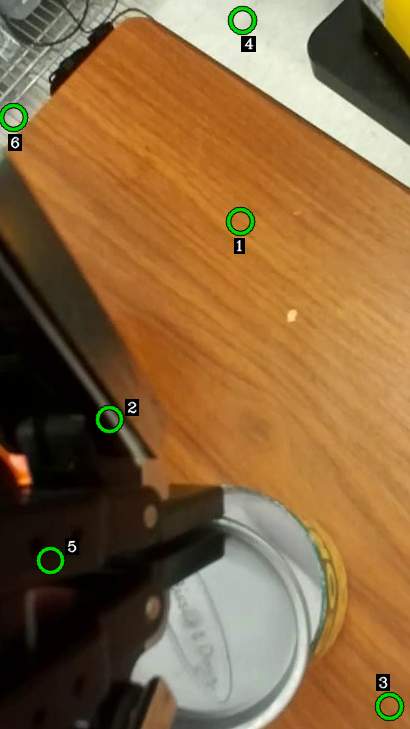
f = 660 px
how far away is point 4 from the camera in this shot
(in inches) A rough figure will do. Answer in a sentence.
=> The estimated depth of point 4 from the camera is 53 inches.
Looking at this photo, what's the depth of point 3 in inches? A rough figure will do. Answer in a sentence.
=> The distance from the camera to point 3 is 9 inches.
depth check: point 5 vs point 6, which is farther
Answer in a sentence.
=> As for point 5 and point 6, the farther away is point 6.
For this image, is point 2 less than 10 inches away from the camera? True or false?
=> True
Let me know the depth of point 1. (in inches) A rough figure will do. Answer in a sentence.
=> Point 1 lies at roughly 12 inches from the camera.
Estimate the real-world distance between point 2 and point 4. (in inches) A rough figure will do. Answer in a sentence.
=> The real-world distance between point 2 and point 4 is approximately 55 inches.
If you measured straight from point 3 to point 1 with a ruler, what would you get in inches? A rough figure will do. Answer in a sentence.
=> The 3D distance between point 3 and point 1 comes to 8 inches.
